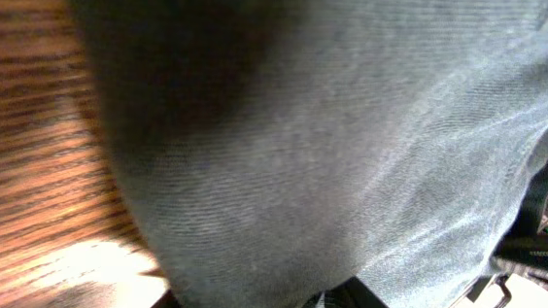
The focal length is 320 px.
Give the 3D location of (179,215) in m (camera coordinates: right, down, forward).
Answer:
(-0.020, 0.013, 0.066)

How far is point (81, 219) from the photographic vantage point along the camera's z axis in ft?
0.208

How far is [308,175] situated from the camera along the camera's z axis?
0.254ft

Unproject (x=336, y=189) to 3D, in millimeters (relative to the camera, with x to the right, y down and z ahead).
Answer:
(17, 10, 85)

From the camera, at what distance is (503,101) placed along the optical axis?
12.3cm

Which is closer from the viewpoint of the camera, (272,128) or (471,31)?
(272,128)

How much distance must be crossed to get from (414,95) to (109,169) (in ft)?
0.253

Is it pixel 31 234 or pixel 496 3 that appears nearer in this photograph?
pixel 31 234

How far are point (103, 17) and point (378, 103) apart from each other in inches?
2.42

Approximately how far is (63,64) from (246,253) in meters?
0.054

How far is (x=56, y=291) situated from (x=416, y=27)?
0.333 feet

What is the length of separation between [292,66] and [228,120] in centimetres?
1.6

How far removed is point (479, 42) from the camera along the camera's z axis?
0.300ft

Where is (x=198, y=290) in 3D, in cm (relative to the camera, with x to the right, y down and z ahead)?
(-1.8, 3.2, 7.4)

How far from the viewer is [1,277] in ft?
0.196

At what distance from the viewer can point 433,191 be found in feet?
0.402

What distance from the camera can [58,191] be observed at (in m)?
0.058

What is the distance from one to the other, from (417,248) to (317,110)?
10.1cm

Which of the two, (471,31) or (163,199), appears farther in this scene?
(471,31)

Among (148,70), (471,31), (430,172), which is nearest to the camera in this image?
(148,70)

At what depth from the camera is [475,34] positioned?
88 mm

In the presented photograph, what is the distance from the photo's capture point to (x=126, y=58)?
2.02 inches

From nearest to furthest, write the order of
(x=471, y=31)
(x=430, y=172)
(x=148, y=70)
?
(x=148, y=70)
(x=471, y=31)
(x=430, y=172)
